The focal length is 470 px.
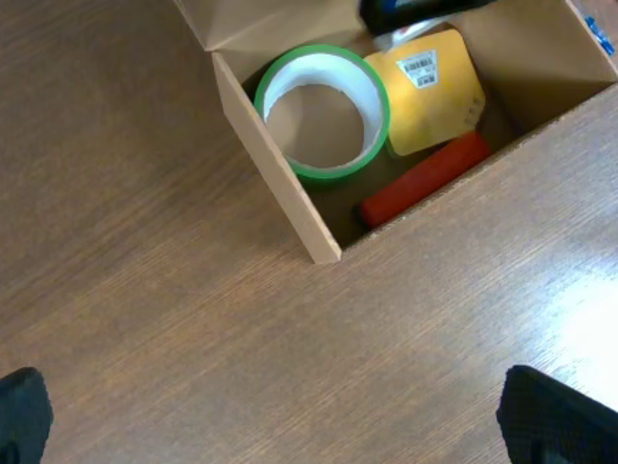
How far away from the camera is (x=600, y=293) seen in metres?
0.360

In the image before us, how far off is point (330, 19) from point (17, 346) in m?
0.313

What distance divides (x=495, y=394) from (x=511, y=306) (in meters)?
0.065

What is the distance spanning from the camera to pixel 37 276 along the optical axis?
1.061 feet

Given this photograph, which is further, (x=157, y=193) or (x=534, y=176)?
(x=534, y=176)

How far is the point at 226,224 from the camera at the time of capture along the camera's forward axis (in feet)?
1.112

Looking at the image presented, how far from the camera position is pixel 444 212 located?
355 millimetres

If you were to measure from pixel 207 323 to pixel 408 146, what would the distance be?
0.636 ft

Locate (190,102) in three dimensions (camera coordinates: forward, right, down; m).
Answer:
(0.345, -0.090, -0.098)

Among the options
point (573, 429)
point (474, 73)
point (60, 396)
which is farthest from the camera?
point (474, 73)

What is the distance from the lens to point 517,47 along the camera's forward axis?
0.317 m

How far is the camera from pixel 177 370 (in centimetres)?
32.7

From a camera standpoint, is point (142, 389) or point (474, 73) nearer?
point (142, 389)

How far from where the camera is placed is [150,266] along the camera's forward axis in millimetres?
331

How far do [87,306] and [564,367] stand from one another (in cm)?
35.2

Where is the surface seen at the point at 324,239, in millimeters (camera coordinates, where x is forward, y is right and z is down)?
(244, 8, 4)

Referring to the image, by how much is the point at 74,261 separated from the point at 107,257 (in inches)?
0.95

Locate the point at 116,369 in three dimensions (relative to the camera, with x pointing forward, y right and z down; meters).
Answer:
(0.323, -0.138, 0.098)

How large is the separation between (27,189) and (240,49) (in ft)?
0.640

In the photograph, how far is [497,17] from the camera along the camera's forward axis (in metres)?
0.317

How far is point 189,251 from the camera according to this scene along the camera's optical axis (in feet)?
1.098

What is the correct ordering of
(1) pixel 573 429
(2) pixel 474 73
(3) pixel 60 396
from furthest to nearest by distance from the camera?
(2) pixel 474 73 → (3) pixel 60 396 → (1) pixel 573 429
